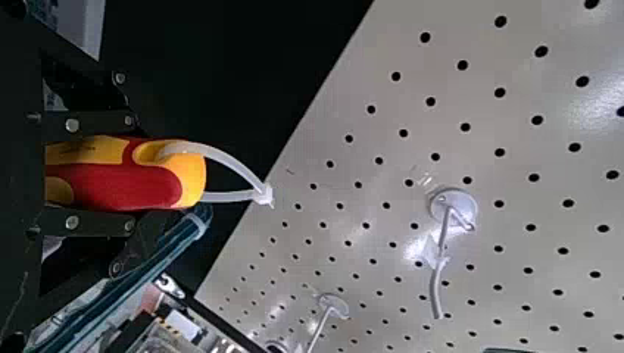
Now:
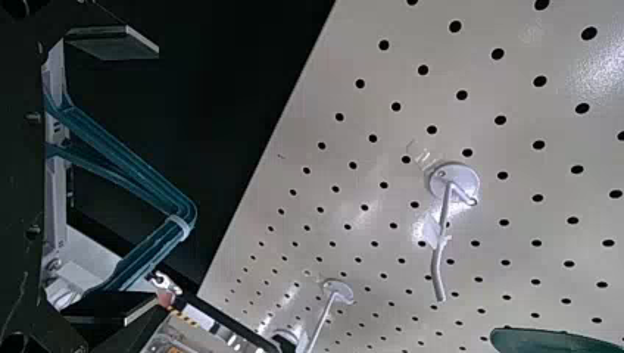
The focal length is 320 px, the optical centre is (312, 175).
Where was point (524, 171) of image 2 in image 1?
[519, 201]
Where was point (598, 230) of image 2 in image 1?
[586, 261]
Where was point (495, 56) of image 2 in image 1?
[497, 94]
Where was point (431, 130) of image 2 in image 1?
[435, 157]
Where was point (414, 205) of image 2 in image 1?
[414, 226]
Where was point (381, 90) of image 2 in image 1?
[391, 117]
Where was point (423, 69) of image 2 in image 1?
[430, 101]
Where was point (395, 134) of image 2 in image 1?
[400, 158]
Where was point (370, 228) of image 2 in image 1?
[370, 246]
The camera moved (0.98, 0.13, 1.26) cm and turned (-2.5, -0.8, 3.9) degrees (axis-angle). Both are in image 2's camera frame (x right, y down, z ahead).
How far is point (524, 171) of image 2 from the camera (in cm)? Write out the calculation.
Match in image 1: (519, 201)
Lens distortion: small
With the camera's turn undone = (519, 201) rotated by (2.5, 0.8, -3.9) degrees = (526, 173)
Parallax in x = 526 - 524 = 2 px, too small to triangulate
Depth ≈ 21.1 cm
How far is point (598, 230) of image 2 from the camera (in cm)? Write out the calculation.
Match in image 1: (586, 261)
Lens distortion: small
With the camera's turn undone = (586, 261) rotated by (2.5, 0.8, -3.9) degrees = (596, 228)
Parallax in x = 596 - 598 = -2 px, too small to triangulate
Depth ≈ 21.6 cm
